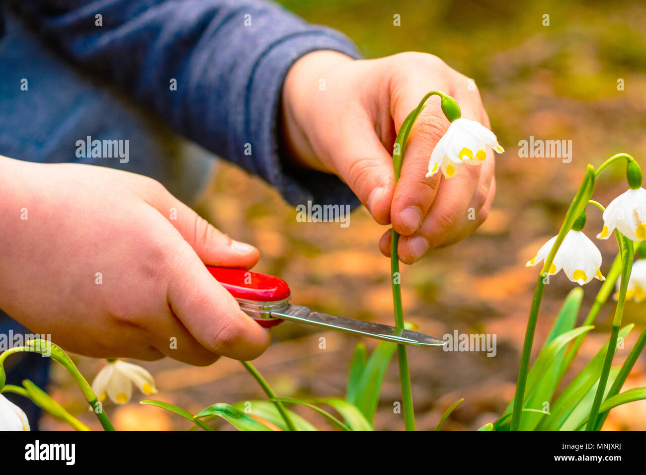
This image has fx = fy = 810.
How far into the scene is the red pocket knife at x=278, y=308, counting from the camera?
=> 37.1 centimetres
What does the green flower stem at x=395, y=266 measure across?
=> 0.3 centimetres
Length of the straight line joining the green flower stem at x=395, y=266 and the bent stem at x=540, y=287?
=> 7.1 centimetres
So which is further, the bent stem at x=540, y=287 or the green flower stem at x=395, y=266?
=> the green flower stem
